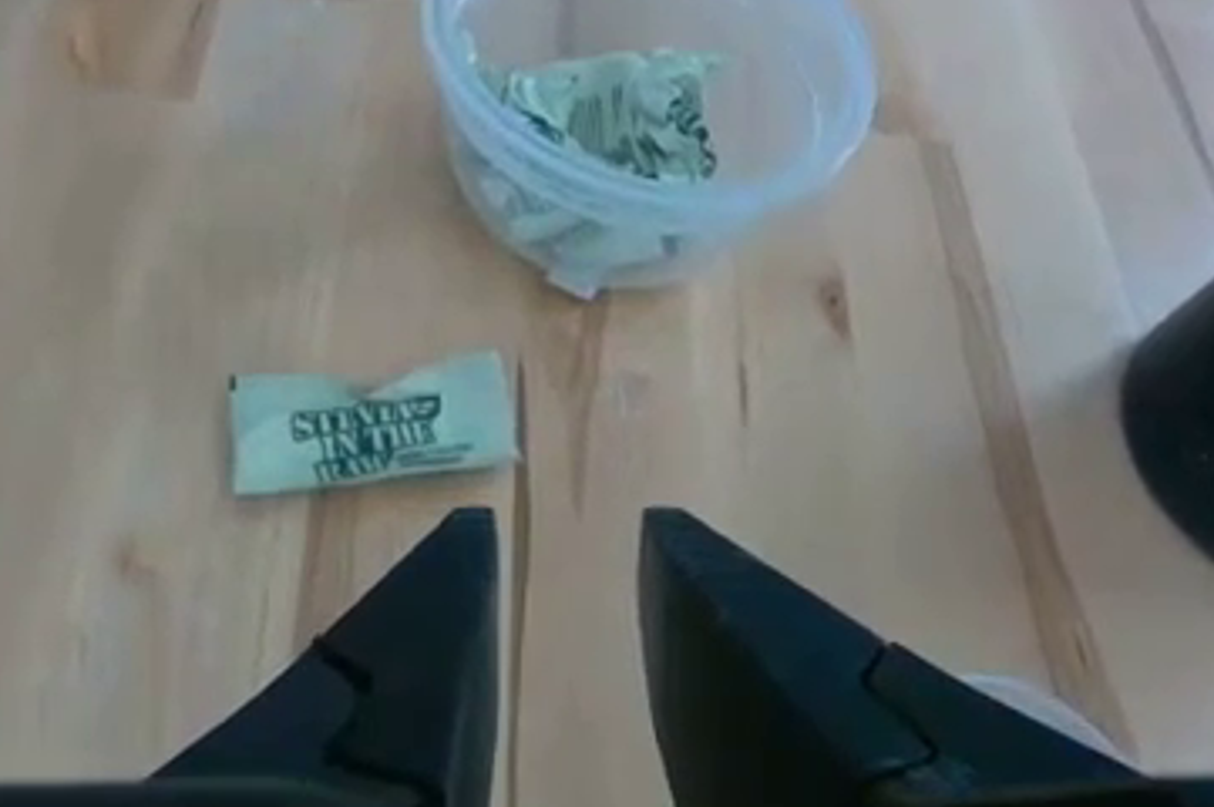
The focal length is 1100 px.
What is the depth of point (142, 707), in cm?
20.2
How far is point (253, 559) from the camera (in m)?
0.221
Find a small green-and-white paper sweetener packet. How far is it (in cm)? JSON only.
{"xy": [327, 435], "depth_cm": 23.4}
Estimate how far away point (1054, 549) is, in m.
0.257
